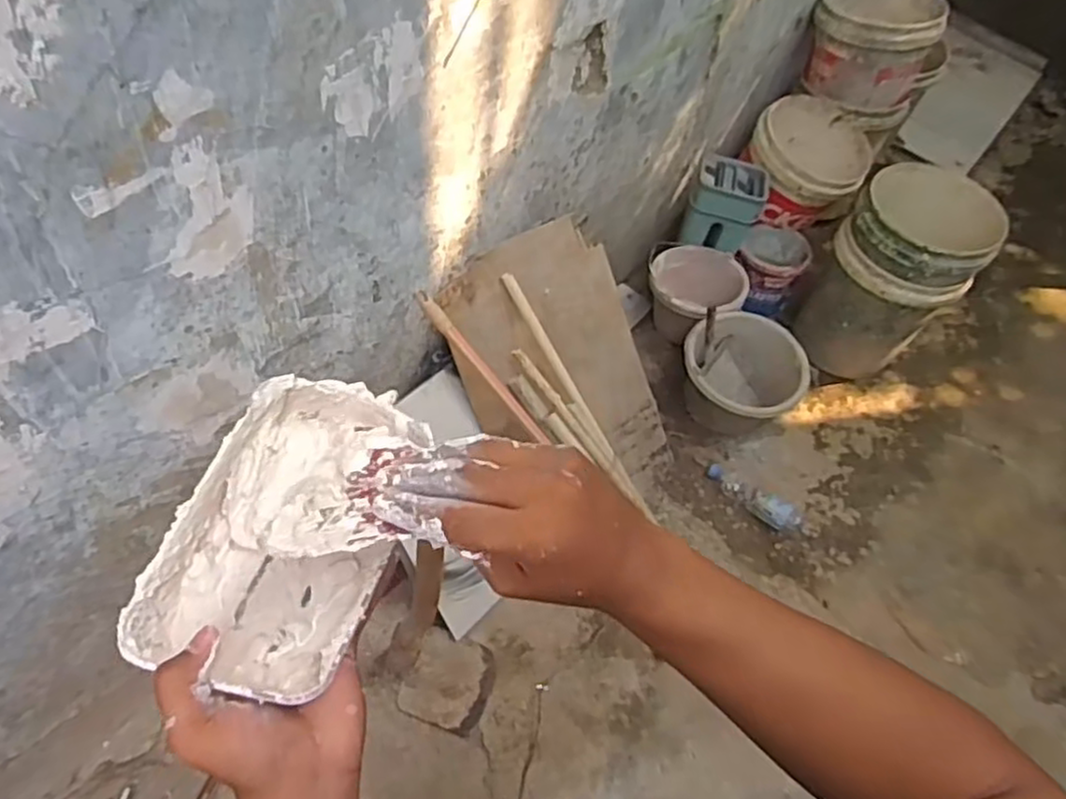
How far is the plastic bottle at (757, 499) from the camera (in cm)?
172.9
